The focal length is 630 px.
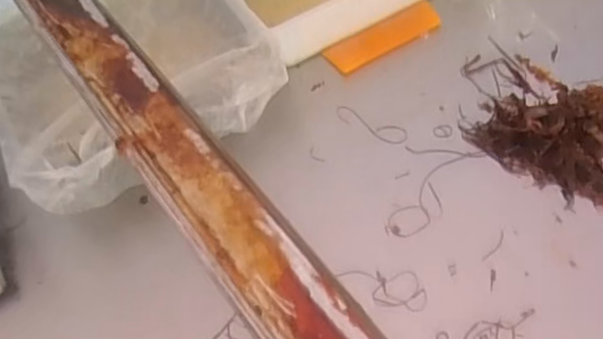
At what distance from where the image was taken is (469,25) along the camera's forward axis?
909 mm

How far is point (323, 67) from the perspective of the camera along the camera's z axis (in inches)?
36.20

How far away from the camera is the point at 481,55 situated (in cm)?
87.9

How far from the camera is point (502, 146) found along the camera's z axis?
2.592 feet

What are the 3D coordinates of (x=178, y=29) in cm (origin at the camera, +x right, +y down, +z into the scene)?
(-17.0, -19.7, 91.3)

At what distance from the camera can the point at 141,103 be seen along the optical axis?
1.343ft

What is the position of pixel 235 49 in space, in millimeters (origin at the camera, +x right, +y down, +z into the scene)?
(-80, -150, 807)

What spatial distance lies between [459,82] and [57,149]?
51.9cm

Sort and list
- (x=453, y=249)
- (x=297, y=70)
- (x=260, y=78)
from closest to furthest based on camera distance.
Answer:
1. (x=453, y=249)
2. (x=260, y=78)
3. (x=297, y=70)

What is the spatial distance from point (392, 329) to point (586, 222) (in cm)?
26.5

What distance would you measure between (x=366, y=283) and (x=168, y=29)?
1.510 feet

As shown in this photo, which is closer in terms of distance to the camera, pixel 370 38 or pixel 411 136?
pixel 411 136

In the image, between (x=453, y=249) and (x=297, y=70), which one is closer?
(x=453, y=249)

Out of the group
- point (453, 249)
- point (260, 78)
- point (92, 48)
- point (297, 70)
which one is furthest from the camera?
point (297, 70)

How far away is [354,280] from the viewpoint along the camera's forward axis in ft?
2.410

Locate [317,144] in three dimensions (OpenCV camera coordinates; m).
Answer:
(0.023, -0.034, 0.850)

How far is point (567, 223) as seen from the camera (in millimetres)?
726

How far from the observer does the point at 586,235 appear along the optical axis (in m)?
0.715

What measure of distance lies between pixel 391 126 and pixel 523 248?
241 millimetres

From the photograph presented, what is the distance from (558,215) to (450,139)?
17.0cm

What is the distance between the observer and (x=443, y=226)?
2.483 ft

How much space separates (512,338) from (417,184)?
22.1cm
